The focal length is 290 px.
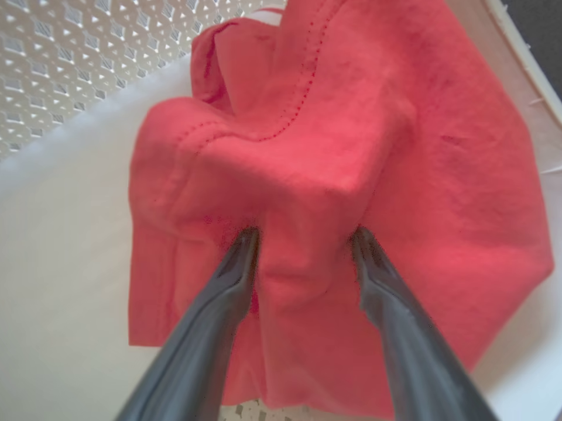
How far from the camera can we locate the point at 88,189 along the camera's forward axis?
0.474ft

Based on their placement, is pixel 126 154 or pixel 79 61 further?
pixel 126 154

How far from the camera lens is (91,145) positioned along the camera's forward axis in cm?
14.4

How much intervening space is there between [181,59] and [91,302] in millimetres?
128

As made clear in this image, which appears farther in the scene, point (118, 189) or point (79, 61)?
point (118, 189)

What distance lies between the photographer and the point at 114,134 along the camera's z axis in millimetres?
146

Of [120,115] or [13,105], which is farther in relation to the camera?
[120,115]

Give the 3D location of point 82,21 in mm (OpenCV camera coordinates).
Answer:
(-76, -72, 111)

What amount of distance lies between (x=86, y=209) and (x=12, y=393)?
90mm

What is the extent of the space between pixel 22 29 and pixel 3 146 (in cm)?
5.4

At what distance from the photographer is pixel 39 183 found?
140mm

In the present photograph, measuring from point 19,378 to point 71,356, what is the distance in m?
0.023

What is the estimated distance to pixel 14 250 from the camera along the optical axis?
0.452ft

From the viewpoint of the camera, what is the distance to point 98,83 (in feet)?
0.451

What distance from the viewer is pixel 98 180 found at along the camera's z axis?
14.5 centimetres

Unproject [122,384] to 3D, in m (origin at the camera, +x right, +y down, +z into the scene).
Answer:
(-0.077, 0.085, 0.148)

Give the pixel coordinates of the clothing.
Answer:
(351, 147)

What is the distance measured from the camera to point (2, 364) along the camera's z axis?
13.6 cm
